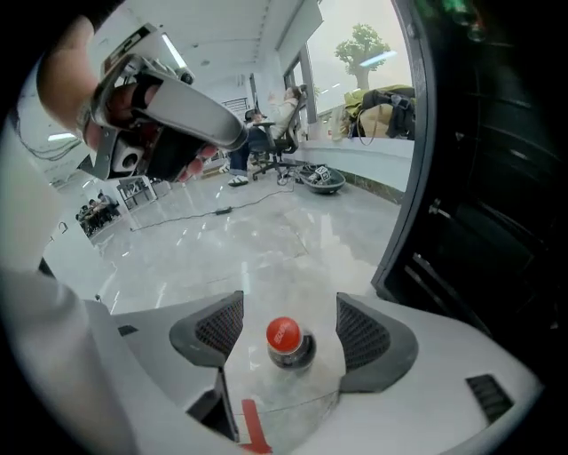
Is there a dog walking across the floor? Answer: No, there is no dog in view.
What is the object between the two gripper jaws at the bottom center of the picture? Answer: It is a dark bottle with a red cap, seen from above.
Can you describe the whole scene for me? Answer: This is a fisheye view of a bright indoor room with a shiny, pale floor, seen from above a gripper with dark ridged pads. A hand holding a grey and black device is at the upper left, and someone sits on an office chair near a window in the background. Bags or clothes are piled on the window ledge, and a dark, open cabinet or frame fills the right side.
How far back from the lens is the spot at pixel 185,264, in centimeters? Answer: 52.0cm.
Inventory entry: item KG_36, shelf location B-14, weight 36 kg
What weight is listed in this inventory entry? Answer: 36 kg
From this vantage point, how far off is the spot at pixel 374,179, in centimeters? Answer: 82.0cm.
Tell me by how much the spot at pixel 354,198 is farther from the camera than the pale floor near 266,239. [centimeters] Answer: 24.2cm.
